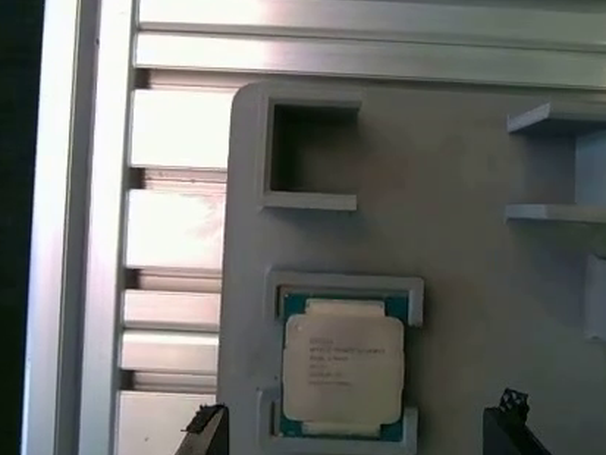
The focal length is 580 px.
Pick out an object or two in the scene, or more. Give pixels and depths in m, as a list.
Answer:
- cpu (342,369): 0.211 m

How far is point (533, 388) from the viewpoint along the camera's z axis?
22.7cm

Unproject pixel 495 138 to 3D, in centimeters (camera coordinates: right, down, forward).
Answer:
(7.5, -3.5, 22.2)

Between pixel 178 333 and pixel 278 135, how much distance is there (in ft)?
0.30

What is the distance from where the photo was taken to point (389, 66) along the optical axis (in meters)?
0.23

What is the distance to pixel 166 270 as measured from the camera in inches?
9.23

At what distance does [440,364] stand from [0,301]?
1026mm

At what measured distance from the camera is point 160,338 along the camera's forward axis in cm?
23.5

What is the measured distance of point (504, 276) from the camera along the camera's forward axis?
0.23 metres

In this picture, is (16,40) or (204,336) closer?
(204,336)

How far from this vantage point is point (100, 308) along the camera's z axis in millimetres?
234

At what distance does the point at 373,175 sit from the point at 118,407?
136 millimetres

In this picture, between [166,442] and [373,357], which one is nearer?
[373,357]

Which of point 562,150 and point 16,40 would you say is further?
point 16,40

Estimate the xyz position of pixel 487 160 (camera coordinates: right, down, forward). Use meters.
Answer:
(0.072, -0.026, 0.223)

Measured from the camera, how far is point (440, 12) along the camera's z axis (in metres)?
0.23

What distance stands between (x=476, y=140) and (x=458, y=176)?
0.63 inches

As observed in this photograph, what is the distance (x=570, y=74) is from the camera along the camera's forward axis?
8.91 inches
